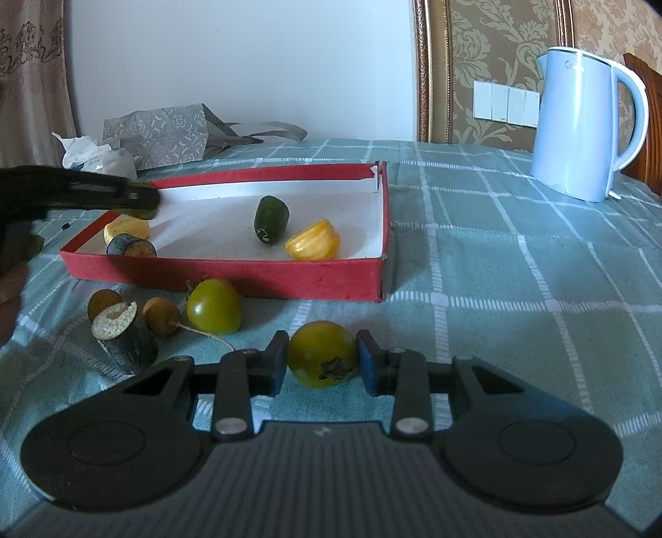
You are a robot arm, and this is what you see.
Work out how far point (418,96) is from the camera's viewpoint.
58.8 centimetres.
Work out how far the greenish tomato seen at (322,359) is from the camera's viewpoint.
12.1 centimetres.
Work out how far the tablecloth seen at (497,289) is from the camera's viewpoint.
19.9 centimetres.
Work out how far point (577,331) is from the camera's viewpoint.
15.2 centimetres.
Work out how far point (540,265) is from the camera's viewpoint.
21.7 centimetres.
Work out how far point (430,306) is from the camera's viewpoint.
19.2 centimetres.
